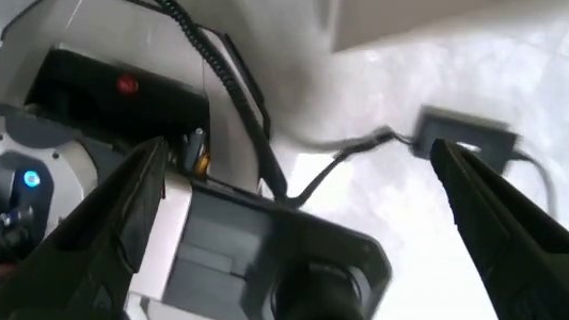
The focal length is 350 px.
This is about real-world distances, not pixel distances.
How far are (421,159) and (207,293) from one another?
0.579 m

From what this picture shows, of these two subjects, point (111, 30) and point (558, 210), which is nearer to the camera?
point (111, 30)

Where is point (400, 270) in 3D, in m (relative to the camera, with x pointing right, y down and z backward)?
(0.292, 0.278, -0.887)

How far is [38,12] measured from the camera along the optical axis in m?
0.496

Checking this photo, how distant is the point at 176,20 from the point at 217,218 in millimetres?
297

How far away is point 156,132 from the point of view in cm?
54.5

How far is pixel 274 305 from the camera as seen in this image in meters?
0.387

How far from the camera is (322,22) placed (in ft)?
2.357

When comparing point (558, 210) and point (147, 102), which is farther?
point (558, 210)

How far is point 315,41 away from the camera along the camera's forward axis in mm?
732

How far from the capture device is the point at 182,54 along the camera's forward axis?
1.681ft

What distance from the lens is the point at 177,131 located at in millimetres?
544

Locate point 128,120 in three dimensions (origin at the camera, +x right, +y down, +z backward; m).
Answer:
(-0.245, -0.063, -0.541)

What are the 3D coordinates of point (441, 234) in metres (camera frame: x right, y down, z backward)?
(0.380, 0.180, -0.855)

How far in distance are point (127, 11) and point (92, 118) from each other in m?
0.176

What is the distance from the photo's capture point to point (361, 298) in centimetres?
39.2

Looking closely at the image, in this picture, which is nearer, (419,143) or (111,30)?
(111,30)

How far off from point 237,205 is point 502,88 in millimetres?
667

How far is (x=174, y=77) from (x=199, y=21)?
26.1 cm

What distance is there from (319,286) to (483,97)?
0.620 meters

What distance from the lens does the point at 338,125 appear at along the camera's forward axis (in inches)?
31.21
